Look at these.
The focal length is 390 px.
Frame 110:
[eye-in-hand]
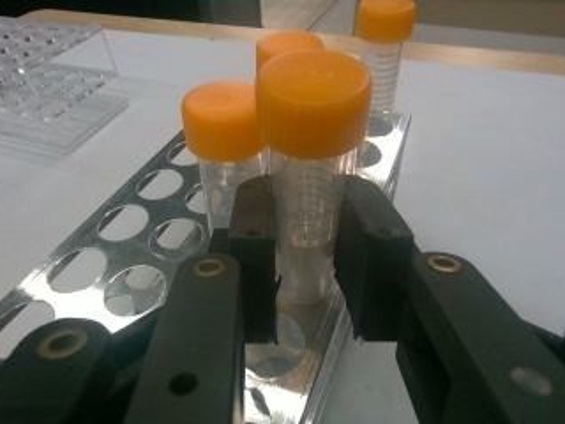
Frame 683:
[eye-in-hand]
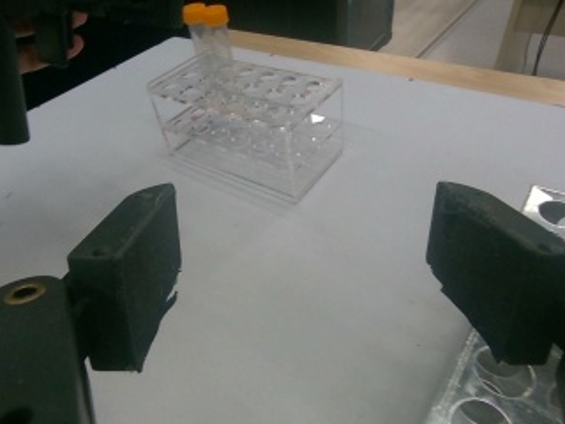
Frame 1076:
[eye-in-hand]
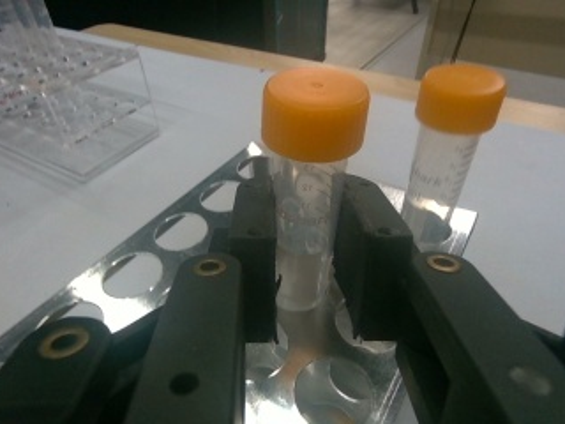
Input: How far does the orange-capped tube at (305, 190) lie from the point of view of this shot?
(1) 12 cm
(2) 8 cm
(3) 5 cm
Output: (2)
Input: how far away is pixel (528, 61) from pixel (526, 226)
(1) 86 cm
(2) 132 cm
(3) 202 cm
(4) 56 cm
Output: (2)
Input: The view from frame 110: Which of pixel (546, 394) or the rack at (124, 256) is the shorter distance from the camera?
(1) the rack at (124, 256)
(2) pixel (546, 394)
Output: (2)
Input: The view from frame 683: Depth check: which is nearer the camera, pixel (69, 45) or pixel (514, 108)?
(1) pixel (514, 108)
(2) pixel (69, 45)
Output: (2)
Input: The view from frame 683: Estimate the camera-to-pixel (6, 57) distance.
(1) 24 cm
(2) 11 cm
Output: (1)
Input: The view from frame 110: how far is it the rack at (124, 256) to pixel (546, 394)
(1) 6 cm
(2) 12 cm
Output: (2)
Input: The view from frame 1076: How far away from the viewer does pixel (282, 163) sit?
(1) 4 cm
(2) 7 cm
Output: (2)
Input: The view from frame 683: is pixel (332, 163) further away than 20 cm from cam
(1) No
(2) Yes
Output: (2)
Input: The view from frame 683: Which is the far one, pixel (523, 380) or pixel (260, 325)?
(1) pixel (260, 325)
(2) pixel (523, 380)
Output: (1)
